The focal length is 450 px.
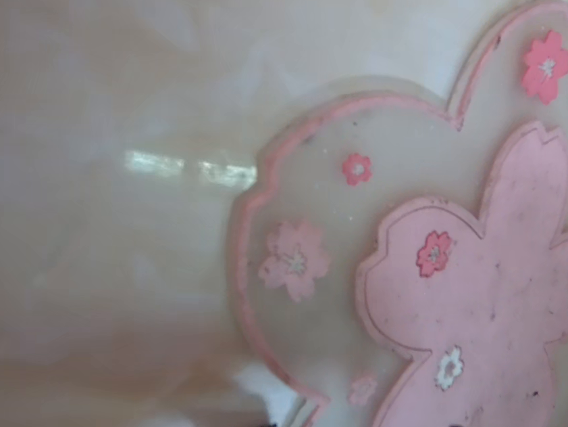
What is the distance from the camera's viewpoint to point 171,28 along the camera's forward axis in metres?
0.077

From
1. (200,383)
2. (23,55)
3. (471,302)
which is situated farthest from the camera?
(471,302)

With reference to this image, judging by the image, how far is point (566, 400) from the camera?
0.477 feet

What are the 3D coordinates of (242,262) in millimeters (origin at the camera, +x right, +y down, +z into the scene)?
(-7, 9, 90)

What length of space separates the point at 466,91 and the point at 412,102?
0.016 m

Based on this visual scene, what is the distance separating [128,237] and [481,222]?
0.082 metres

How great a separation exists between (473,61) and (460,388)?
8.1 centimetres

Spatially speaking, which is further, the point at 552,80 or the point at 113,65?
the point at 552,80

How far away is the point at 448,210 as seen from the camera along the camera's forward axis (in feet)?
0.350

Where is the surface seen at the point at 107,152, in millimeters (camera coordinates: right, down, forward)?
(-27, -9, 78)

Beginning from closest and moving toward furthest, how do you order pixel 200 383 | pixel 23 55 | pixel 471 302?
pixel 23 55
pixel 200 383
pixel 471 302

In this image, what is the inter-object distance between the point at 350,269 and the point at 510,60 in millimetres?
64

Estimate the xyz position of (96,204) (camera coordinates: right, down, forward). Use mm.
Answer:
(-29, -2, 79)

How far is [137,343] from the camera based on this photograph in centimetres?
8.7

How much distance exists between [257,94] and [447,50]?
4.6cm

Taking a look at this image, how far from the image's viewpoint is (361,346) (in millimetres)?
105

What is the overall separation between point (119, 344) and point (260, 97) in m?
0.047

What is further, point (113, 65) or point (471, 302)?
point (471, 302)

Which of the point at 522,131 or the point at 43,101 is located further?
the point at 522,131

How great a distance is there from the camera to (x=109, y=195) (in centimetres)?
8.0

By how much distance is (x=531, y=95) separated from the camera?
0.363 ft

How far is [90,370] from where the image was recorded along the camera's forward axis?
85mm

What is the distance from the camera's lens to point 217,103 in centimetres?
8.2
